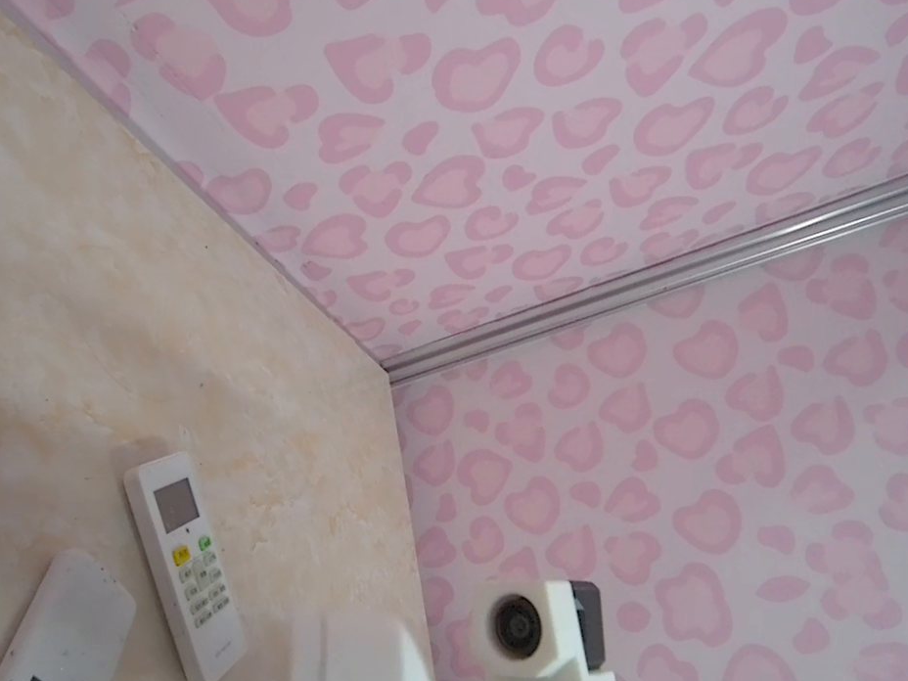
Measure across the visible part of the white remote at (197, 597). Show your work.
Actual size ≈ 13.2 cm
Opposite edges: (155, 461), (222, 676)
Size in pixels = sqrt((222 - 155)^2 + (676 - 461)^2) = 225 px
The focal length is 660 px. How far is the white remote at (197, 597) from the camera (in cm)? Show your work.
Distance from the camera = focal length * actual size / size in pixels = 660 * 13.2 / 225 = 38.7 cm
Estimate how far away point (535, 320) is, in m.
0.901
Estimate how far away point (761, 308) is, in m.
0.816
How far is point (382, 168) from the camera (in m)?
0.624
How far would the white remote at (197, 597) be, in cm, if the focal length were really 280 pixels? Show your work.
Distance from the camera = focal length * actual size / size in pixels = 280 * 13.2 / 225 = 16.4 cm
